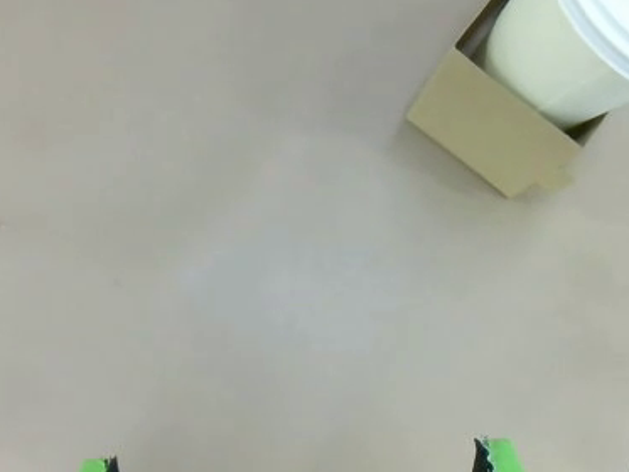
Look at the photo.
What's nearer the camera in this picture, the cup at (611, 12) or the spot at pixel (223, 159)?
Of the cup at (611, 12) and the spot at pixel (223, 159), the camera is closer to the cup at (611, 12).
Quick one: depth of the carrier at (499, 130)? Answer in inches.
The depth of the carrier at (499, 130) is 12.5 inches.
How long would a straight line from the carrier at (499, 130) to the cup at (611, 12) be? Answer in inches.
The segment joining the carrier at (499, 130) and the cup at (611, 12) has a length of 5.0 inches.
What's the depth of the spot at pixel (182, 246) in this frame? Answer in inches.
The spot at pixel (182, 246) sits 13.5 inches from the camera.
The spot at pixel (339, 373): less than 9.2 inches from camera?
nope
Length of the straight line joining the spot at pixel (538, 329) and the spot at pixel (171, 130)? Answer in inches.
Taking depth into account, the spot at pixel (538, 329) and the spot at pixel (171, 130) are 10.0 inches apart.
